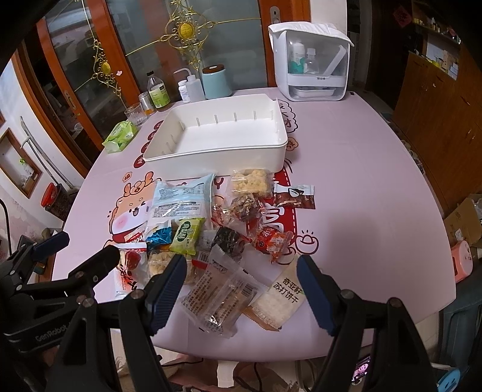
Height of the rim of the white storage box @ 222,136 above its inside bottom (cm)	8.2 cm
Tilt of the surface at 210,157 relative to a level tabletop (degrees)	85 degrees
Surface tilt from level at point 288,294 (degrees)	3 degrees
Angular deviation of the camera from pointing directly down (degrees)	36 degrees
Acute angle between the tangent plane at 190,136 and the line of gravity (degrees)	89 degrees
